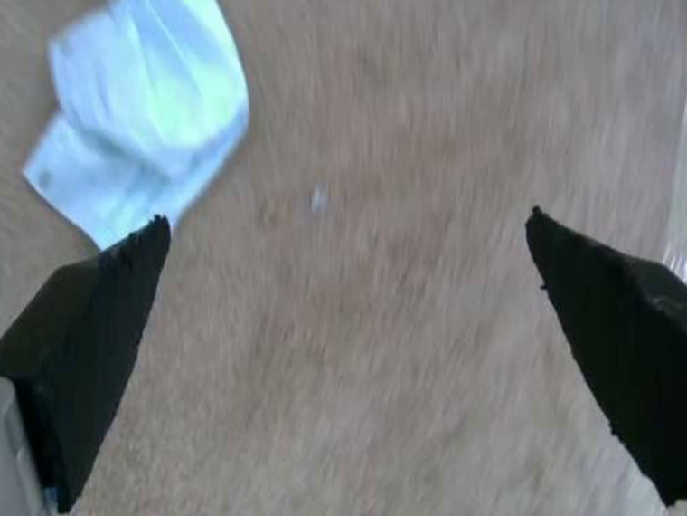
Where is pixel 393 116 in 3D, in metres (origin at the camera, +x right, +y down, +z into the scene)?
(0.033, -0.071, 0.294)

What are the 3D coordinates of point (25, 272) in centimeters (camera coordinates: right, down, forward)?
(-16.4, 0.6, 21.7)

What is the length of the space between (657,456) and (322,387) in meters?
0.206

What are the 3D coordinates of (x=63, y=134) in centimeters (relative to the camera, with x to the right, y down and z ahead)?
(-14.7, -4.9, 22.0)

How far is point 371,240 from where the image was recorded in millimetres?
289

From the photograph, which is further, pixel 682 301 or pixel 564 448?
pixel 564 448

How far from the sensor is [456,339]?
31.3cm

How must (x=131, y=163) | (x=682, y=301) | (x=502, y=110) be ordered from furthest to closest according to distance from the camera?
(x=502, y=110) > (x=131, y=163) > (x=682, y=301)

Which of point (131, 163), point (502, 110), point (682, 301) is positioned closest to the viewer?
point (682, 301)

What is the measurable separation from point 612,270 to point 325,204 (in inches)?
7.70

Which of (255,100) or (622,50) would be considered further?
(622,50)

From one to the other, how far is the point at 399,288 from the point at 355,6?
141 mm

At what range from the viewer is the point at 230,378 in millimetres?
256

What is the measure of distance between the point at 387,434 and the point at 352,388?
0.113 ft

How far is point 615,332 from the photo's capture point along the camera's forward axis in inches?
3.75

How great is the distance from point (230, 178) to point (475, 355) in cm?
19.2

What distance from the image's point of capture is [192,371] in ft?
0.815

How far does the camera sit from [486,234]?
12.67 inches

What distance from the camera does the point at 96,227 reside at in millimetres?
228

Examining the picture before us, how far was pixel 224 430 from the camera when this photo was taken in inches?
10.06

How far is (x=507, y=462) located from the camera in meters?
0.330

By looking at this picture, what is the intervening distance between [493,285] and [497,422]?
74mm

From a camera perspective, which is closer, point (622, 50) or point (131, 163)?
point (131, 163)
